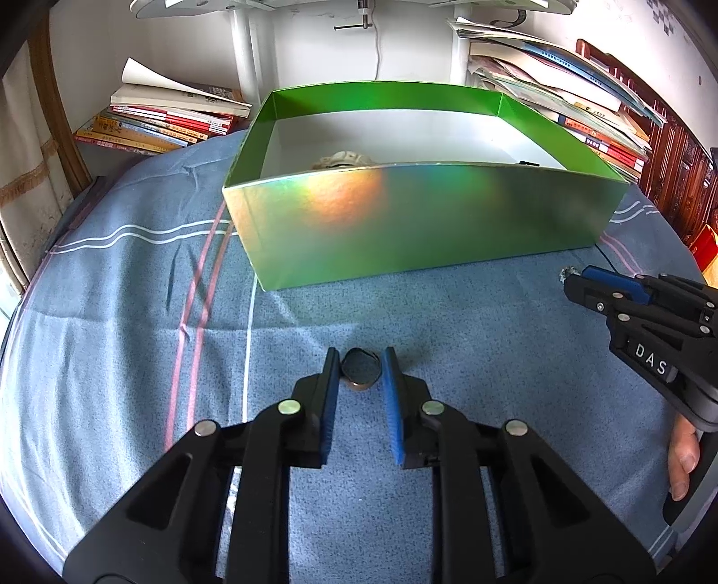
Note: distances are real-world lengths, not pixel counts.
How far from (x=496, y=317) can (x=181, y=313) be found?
0.630 feet

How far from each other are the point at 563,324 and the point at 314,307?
0.509ft

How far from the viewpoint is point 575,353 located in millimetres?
125

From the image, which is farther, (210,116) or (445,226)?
(210,116)

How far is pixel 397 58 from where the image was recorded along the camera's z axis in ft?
1.212

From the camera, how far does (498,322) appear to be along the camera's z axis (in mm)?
143

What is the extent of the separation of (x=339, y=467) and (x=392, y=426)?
0.046 m

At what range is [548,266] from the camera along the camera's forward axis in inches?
6.60

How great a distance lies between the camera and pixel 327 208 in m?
0.118

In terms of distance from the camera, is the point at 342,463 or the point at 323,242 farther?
the point at 323,242

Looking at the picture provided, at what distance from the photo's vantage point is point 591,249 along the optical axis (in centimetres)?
17.9

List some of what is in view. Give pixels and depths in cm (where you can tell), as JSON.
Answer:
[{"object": "pale bracelet", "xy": [343, 160]}, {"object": "shiny green box", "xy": [404, 216], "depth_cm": 12.8}, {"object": "white lamp post", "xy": [244, 49]}, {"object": "dark wooden cabinet", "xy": [673, 179]}, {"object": "dark round ring", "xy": [361, 370]}]

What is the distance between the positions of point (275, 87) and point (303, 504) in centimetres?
56.4

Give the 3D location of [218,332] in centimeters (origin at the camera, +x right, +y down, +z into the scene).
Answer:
(-8.0, 2.7, 14.1)

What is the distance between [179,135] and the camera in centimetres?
29.4

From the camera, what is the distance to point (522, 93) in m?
0.226

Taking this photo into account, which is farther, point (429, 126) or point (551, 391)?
point (429, 126)

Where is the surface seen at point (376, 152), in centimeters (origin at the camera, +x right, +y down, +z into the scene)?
(1.9, -13.7, 26.3)
